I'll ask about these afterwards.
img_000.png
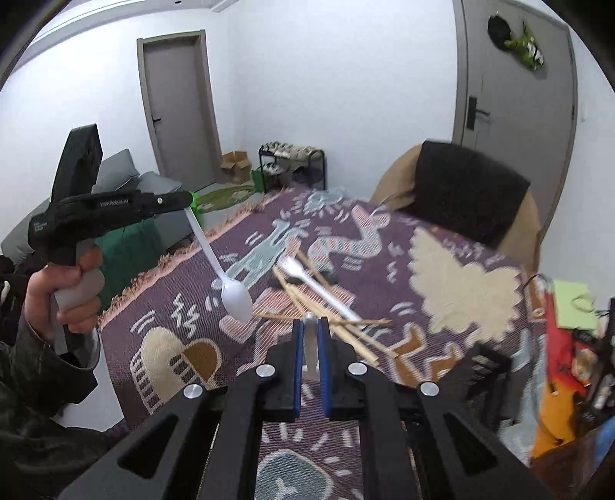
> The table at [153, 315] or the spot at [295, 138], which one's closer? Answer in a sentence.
Of the two, the spot at [295, 138] and the table at [153, 315], the one nearest the camera is the table at [153, 315].
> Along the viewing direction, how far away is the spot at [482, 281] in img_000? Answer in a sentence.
The photo places the spot at [482, 281] in img_000 at a depth of 343 millimeters.
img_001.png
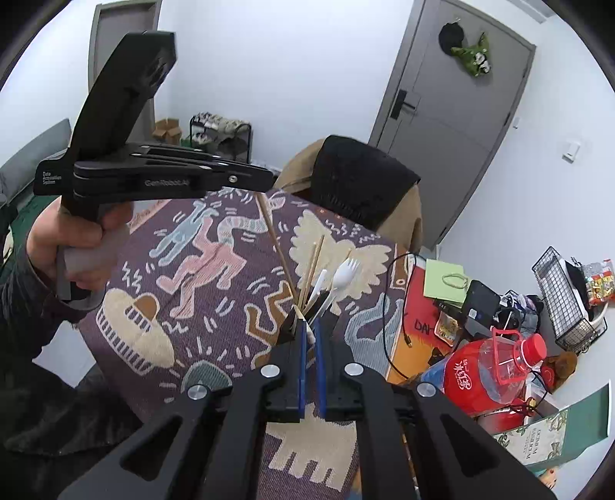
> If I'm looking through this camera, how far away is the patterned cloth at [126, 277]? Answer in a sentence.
From where the picture was taken, the patterned cloth at [126, 277] is about 402 millimeters away.
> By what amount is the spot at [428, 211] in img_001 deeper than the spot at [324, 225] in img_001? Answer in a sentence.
The spot at [428, 211] in img_001 is more remote from the camera than the spot at [324, 225] in img_001 by 1053 millimeters.
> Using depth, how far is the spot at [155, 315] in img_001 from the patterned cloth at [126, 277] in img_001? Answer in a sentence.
The distance of the spot at [155, 315] in img_001 from the patterned cloth at [126, 277] in img_001 is about 131 millimeters.
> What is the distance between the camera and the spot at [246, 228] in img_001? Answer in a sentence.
The depth of the spot at [246, 228] in img_001 is 564 millimeters.
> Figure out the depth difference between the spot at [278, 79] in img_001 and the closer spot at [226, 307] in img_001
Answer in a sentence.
With the spot at [226, 307] in img_001 set to zero depth, the spot at [278, 79] in img_001 sits at 1003 millimeters.
